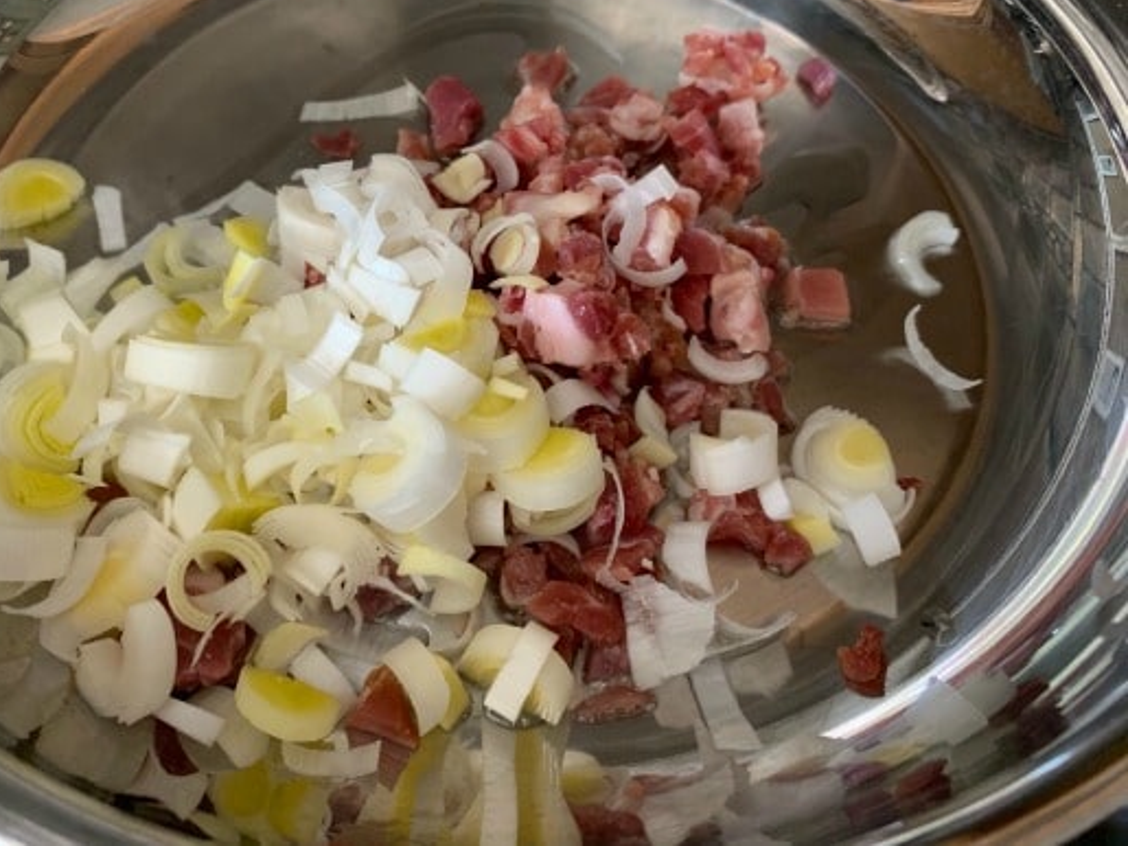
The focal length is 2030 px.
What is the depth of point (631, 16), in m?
0.421
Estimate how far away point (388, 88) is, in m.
0.411
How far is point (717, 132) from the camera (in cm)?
39.7
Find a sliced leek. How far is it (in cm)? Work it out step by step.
Location: (285, 706)
Opposite edges: (235, 689), (336, 724)
Size in pixels = √((336 − 235)² + (724 − 689)²) = 107 px
True size ≈ 1.7 cm
Depth = focal length × true size / size in pixels = 2030 × 1.7 / 107 = 32.3 cm
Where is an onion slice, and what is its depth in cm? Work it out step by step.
Location: (931, 360)
Opposite edges: (905, 316), (958, 391)
Size in pixels = √((958 − 905)² + (391 − 316)²) = 92 px
True size ≈ 1.7 cm
Depth = focal length × true size / size in pixels = 2030 × 1.7 / 92 = 37.5 cm
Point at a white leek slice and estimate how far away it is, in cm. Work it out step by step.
Location: (114, 581)
Opposite edges: (55, 654), (160, 527)
Size in pixels = √((160 − 55)² + (654 − 527)²) = 165 px
True size ≈ 2.7 cm
Depth = focal length × true size / size in pixels = 2030 × 2.7 / 165 = 33.2 cm
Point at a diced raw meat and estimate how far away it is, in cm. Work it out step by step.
Location: (579, 612)
Opposite edges: (531, 597), (625, 625)
Size in pixels = √((625 − 531)² + (625 − 597)²) = 98 px
True size ≈ 1.7 cm
Depth = focal length × true size / size in pixels = 2030 × 1.7 / 98 = 35.2 cm
